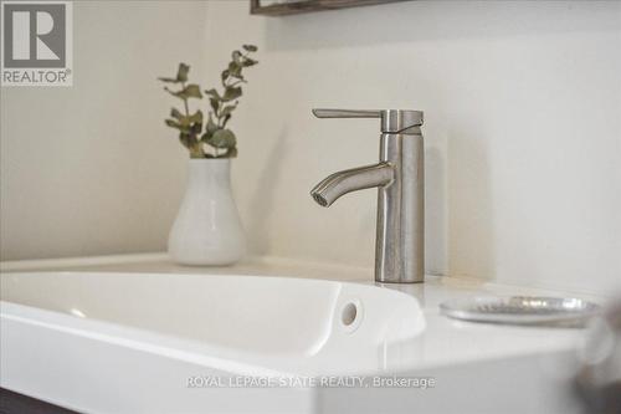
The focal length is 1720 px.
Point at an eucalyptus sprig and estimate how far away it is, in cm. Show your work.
Pixel: (216, 105)
Opposite edges: (190, 156), (244, 45)
Apparent span = sqrt((244 - 190)^2 + (156 - 45)^2) = 123 px
True span ≈ 14.4 cm
Depth = focal length * true span / apparent span = 1720 * 14.4 / 123 = 201.4 cm
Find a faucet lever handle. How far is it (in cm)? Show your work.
Pixel: (385, 116)
Opposite edges: (313, 111), (421, 122)
Apparent span = sqrt((421 - 313)^2 + (122 - 111)^2) = 109 px
True span ≈ 11.2 cm
Depth = focal length * true span / apparent span = 1720 * 11.2 / 109 = 176.7 cm
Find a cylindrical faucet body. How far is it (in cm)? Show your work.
Pixel: (390, 192)
Opposite edges: (376, 111), (404, 282)
Apparent span = sqrt((404 - 376)^2 + (282 - 111)^2) = 173 px
True span ≈ 17.9 cm
Depth = focal length * true span / apparent span = 1720 * 17.9 / 173 = 178.0 cm
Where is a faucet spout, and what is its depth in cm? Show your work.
Pixel: (352, 182)
Opposite edges: (311, 194), (394, 168)
Apparent span = sqrt((394 - 311)^2 + (194 - 168)^2) = 87 px
True span ≈ 8.8 cm
Depth = focal length * true span / apparent span = 1720 * 8.8 / 87 = 174.0 cm
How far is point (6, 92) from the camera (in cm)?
204.4
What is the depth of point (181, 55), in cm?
217.2
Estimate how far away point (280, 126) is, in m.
2.06
